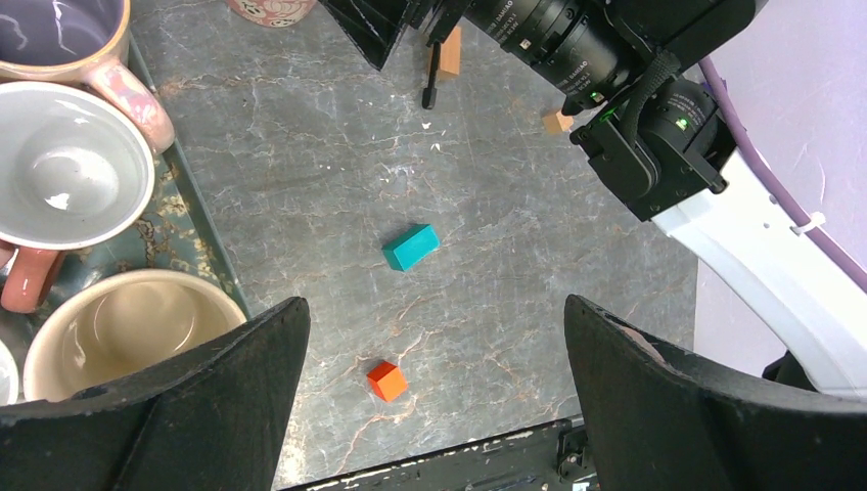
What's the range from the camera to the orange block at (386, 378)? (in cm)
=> 42.0 cm
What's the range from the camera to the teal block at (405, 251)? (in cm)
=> 42.6 cm
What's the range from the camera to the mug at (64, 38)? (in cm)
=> 27.7 cm
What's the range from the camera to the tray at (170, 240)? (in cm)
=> 33.2 cm
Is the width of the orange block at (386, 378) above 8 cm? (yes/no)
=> No
